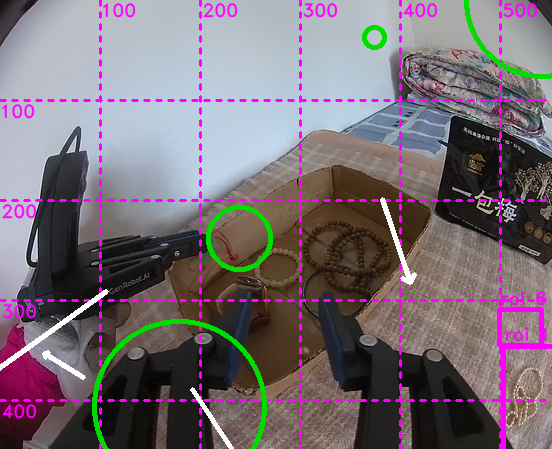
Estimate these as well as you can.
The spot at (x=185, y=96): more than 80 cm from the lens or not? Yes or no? No.
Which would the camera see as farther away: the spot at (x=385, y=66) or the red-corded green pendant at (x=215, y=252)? The spot at (x=385, y=66).
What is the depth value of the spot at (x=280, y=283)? 25.1 cm.
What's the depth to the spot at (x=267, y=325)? 22.1 cm.
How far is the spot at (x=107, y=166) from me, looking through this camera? 26.8 cm.
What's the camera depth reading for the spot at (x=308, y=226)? 31.3 cm.
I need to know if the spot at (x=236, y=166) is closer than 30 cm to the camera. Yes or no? No.
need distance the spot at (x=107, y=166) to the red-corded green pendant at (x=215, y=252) 22.2 cm.
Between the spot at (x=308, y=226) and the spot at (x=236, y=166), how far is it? 21.6 cm.
